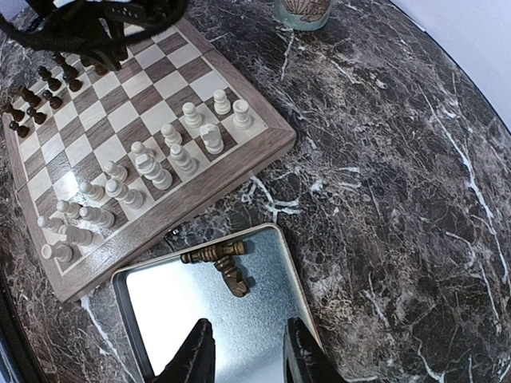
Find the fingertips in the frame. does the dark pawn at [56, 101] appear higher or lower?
Higher

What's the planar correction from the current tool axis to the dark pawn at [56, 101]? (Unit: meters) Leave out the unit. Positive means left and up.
[0.233, 0.073]

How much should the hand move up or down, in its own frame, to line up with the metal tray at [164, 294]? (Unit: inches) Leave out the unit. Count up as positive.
-4.0

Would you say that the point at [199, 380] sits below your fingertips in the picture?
Yep

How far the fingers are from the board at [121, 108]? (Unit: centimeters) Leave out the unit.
26.1

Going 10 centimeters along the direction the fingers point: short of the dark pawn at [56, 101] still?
Yep

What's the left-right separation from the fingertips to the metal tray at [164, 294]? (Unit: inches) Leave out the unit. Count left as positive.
3.1

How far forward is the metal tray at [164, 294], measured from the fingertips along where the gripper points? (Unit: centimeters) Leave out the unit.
11.0

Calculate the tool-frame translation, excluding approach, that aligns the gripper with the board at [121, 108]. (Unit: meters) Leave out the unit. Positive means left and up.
[0.137, 0.055]

